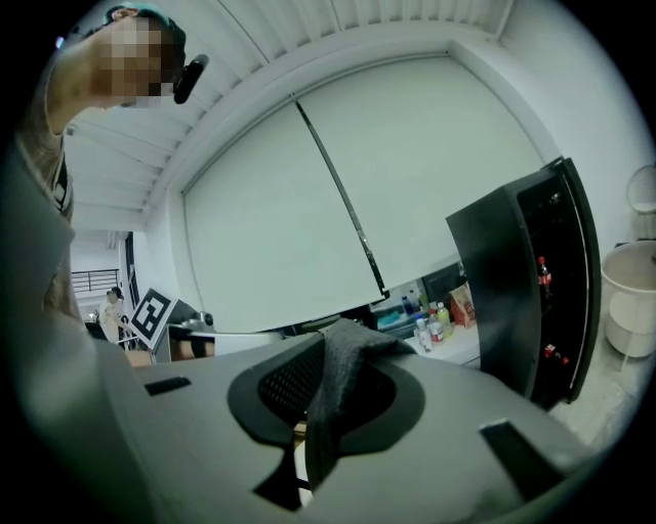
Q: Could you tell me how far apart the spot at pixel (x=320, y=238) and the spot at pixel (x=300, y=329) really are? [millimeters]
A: 863mm
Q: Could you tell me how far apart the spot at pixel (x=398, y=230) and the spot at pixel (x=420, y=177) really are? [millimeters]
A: 361mm
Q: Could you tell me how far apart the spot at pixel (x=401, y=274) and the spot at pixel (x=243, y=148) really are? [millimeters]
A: 1653mm
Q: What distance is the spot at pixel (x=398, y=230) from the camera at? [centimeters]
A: 82.7cm
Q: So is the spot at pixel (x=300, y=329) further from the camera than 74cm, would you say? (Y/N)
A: Y
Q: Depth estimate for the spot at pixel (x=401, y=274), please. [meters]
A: 0.830m
